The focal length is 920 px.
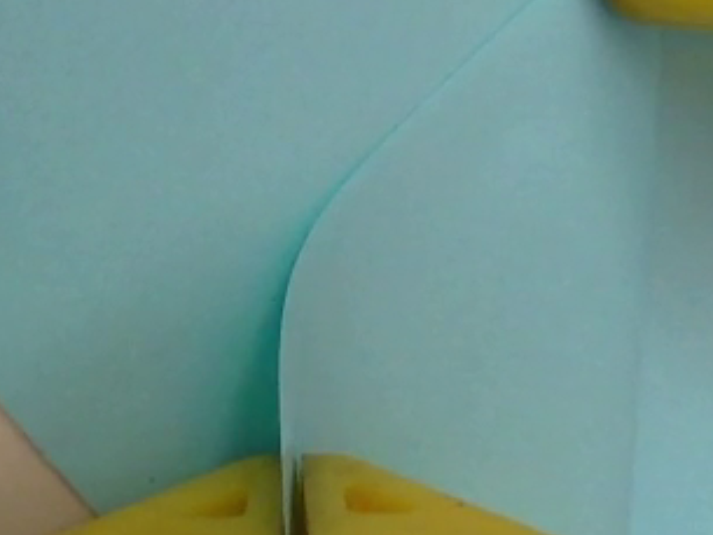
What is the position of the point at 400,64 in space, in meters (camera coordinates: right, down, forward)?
(0.005, -0.022, 0.097)

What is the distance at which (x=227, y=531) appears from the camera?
76 millimetres

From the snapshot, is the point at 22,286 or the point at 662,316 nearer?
the point at 22,286

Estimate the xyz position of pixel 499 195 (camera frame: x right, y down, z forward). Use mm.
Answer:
(16, -8, 104)

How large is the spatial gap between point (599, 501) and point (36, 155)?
3.10 inches

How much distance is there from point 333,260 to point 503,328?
0.076 feet

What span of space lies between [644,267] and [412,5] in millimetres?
44

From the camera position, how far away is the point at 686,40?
115mm

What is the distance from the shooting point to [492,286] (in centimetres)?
10.5

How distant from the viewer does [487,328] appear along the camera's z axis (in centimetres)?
10.6

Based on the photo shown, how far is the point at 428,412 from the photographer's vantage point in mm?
104

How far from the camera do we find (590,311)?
0.112 metres

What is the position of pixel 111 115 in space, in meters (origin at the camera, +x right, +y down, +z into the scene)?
(-0.023, -0.014, 0.083)

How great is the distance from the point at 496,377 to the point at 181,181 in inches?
1.70

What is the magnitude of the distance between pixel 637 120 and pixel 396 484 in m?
0.055

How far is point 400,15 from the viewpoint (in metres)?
0.096

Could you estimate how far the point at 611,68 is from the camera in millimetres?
109

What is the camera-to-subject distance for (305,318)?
0.095 m

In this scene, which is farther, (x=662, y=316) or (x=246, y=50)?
(x=662, y=316)

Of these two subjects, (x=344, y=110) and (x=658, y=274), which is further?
(x=658, y=274)
